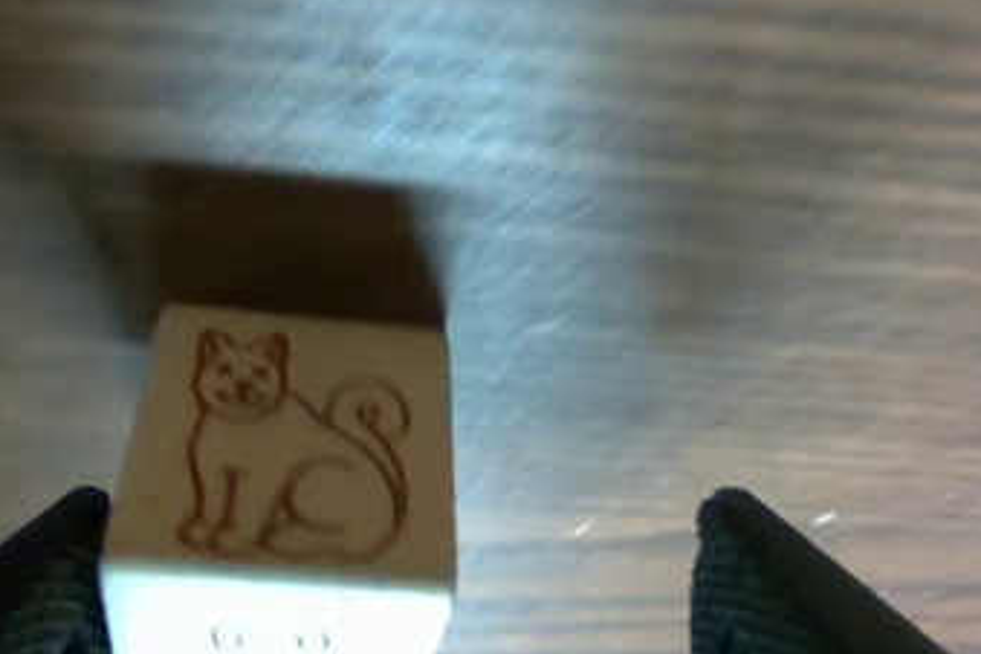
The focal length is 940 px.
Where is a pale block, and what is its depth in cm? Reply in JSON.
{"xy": [279, 562], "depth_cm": 8.0}
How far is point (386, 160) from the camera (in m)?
0.09
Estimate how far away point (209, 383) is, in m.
0.09
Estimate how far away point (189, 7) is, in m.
0.08
